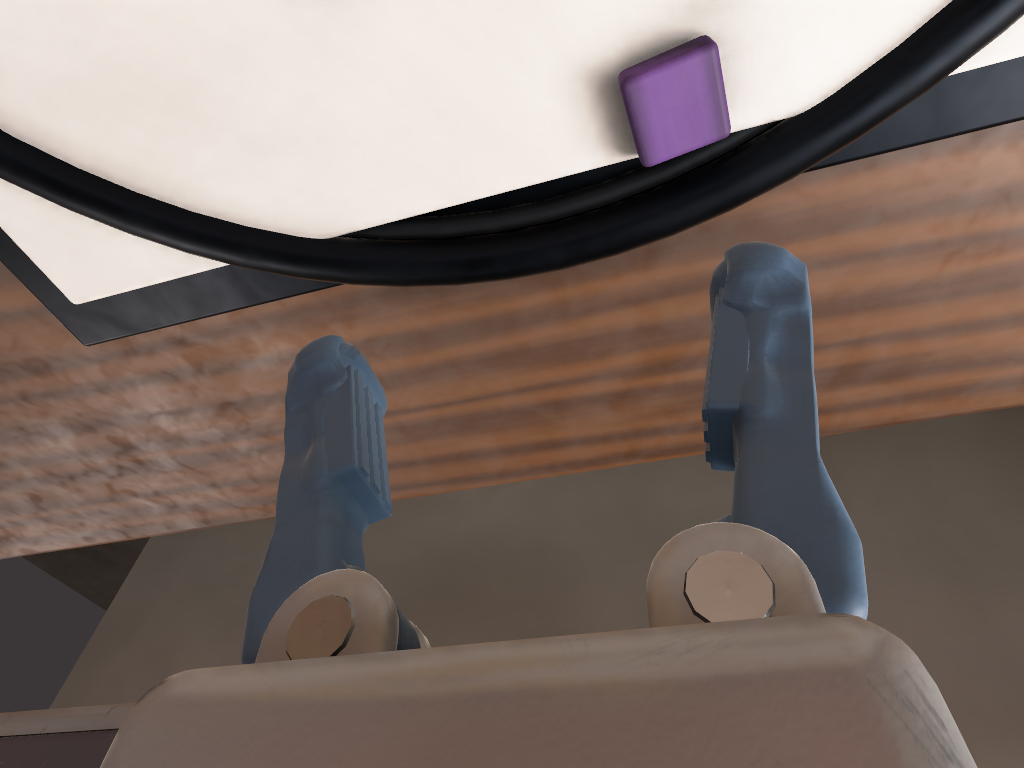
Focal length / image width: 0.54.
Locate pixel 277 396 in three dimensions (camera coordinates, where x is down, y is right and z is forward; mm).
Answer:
(13, -242, 583)

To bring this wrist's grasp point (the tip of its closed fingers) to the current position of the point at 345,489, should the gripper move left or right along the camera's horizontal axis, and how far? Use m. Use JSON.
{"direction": "left", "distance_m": 0.033}

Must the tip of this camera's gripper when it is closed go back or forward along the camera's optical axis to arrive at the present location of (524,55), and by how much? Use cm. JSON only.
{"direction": "forward", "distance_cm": 21.9}

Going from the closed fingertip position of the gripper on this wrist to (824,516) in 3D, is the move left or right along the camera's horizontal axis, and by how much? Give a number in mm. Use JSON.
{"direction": "right", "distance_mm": 32}

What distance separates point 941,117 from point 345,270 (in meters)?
0.424

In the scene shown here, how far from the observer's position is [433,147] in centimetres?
37.9

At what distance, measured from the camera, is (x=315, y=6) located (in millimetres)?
328

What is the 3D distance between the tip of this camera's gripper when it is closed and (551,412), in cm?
46.5

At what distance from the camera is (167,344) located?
542 mm

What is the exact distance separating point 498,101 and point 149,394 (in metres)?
0.474

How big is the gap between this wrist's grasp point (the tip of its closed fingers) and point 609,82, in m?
0.292

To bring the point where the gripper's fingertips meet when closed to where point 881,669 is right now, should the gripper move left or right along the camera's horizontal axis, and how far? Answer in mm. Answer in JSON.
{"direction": "right", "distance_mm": 22}

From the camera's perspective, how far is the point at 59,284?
46.4cm

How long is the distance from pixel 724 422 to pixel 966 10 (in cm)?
37.8

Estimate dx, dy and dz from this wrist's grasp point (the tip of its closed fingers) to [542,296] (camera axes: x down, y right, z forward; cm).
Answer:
(-6.5, 2.2, 36.8)

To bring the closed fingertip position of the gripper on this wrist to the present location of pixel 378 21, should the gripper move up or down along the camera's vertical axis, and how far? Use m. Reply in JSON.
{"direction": "up", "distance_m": 0.202}

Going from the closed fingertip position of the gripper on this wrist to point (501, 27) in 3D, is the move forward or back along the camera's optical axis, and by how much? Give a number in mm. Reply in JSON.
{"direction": "forward", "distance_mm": 209}

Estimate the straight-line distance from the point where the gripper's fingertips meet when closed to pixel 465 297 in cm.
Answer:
38.0

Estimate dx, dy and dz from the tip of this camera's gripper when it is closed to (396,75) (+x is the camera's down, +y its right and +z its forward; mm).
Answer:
(-180, -76, 228)

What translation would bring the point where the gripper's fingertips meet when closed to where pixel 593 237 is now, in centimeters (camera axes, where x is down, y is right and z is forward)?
(-9.4, 5.4, 28.1)
